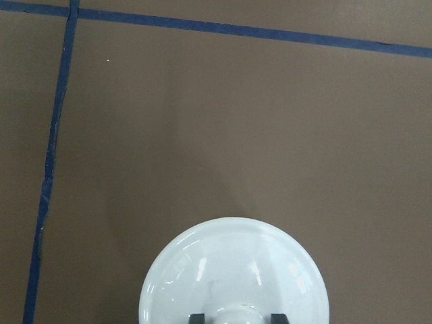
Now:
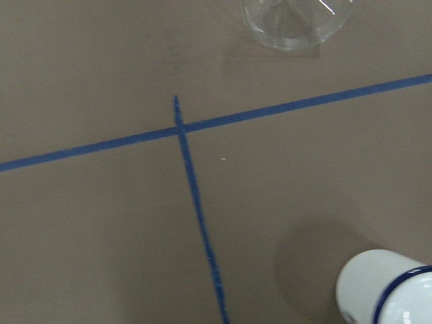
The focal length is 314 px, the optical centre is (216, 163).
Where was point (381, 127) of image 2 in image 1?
[263, 63]
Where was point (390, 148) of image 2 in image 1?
[265, 92]
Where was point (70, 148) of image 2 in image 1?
out of view
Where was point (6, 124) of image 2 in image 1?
out of view
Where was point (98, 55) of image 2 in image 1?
out of view
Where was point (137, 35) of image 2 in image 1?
out of view
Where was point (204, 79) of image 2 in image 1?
out of view
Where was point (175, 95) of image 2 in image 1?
out of view
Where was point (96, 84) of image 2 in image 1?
out of view
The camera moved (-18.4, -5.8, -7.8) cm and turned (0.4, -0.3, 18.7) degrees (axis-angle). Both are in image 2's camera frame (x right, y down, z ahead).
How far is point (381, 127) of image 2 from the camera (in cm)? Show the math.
Match in image 1: (263, 63)
Lens distortion: small
Without the rotation = (263, 63) rotated by (-0.4, 0.3, -18.7) degrees = (230, 55)
Shift in x = 230 - 381 = -151 px
Pixels from centre = 230 - 216 = 14 px
Depth = (focal length * move right - pixels from centre * move ahead) / shift = (314 * (-18.4) - 14 * (-7.8)) / (-151) = (-5777.6 - (-109.2)) / (-151) = -5668.4 / (-151) = 37.5 cm
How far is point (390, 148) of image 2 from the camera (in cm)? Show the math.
Match in image 1: (265, 92)
Lens distortion: small
Without the rotation = (265, 92) rotated by (-0.4, 0.3, -18.7) degrees = (242, 82)
Shift in x = 242 - 390 = -148 px
Pixels from centre = 242 - 216 = 26 px
Depth = (focal length * move right - pixels from centre * move ahead) / shift = (314 * (-18.4) - 26 * (-7.8)) / (-148) = (-5777.6 - (-202.8)) / (-148) = -5574.8 / (-148) = 37.7 cm
